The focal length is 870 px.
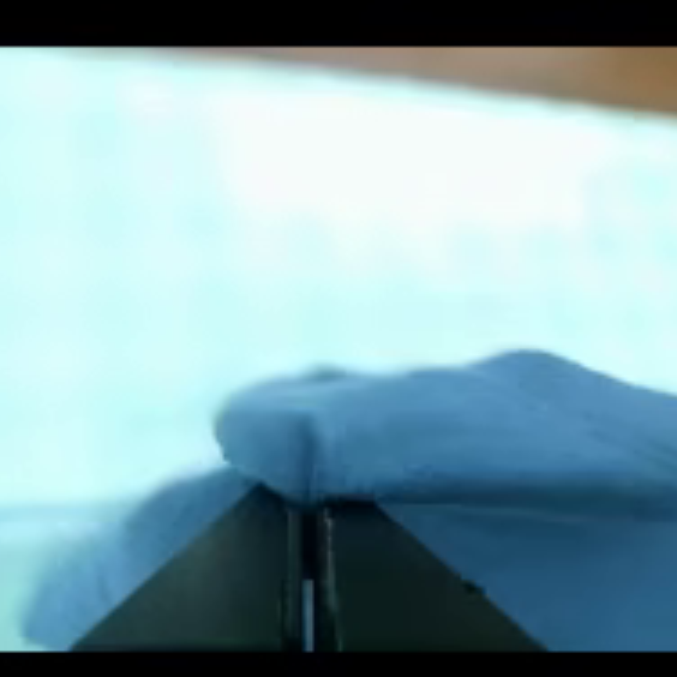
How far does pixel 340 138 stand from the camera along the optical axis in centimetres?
72.7

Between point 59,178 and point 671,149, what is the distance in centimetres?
60.9

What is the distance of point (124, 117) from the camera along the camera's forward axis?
652mm

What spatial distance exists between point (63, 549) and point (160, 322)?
0.168m

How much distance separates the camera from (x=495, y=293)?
2.366ft

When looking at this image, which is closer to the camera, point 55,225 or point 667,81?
point 55,225

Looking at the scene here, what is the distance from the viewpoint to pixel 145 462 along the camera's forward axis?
1.784 feet

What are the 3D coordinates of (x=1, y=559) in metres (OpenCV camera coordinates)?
(-0.191, 0.126, 0.484)

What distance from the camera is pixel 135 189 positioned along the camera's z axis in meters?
0.630

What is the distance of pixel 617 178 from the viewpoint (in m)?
0.841

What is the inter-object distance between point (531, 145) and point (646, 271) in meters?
0.157

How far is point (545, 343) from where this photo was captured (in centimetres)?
71.9

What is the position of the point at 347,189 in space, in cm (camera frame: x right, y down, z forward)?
(0.7, -12.1, 70.7)

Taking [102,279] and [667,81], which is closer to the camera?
[102,279]

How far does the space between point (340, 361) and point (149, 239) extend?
163 millimetres

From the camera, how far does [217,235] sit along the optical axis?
0.640 meters

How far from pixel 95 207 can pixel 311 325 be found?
0.176 meters

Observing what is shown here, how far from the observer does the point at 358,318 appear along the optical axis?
658 millimetres

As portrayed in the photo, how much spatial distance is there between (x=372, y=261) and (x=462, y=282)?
0.081 m

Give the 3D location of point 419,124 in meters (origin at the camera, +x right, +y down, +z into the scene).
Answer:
(0.071, -0.189, 0.769)
